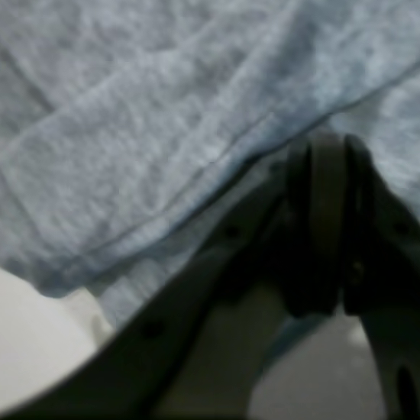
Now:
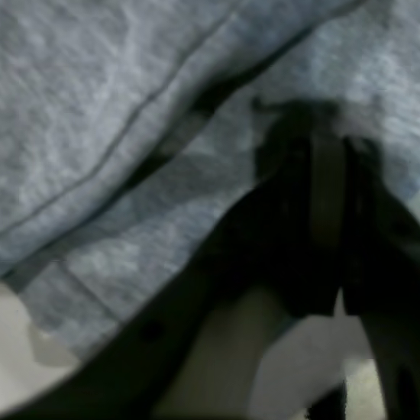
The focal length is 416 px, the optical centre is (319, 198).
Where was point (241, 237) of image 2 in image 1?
on the gripper
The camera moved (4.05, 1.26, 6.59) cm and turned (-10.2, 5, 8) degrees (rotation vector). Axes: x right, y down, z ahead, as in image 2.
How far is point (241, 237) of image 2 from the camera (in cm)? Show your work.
Same point in image 1: it moves with the camera, so can't triangulate
Depth ≈ 8.4 cm
